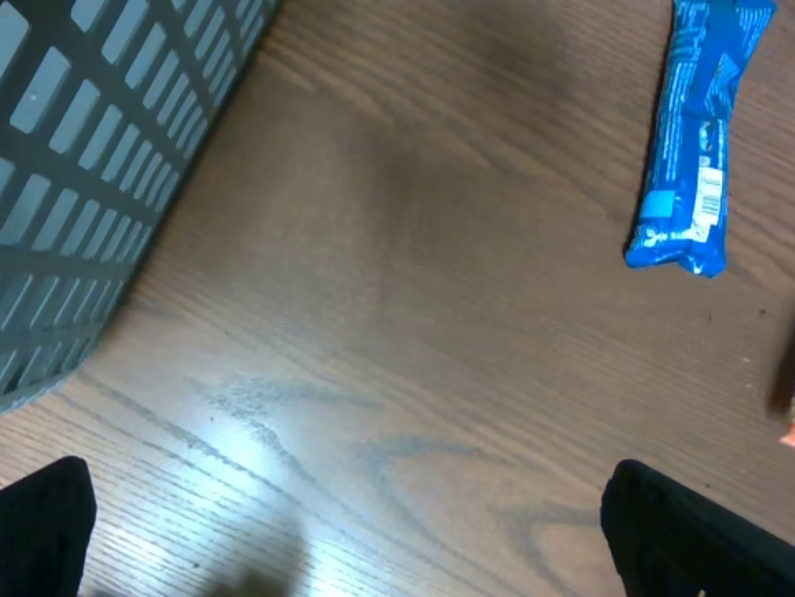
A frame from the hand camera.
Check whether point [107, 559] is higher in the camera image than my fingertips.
no

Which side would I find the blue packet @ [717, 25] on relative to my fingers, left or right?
right

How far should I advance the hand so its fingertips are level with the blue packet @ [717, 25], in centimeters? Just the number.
33.0

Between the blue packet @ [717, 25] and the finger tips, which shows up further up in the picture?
the blue packet @ [717, 25]

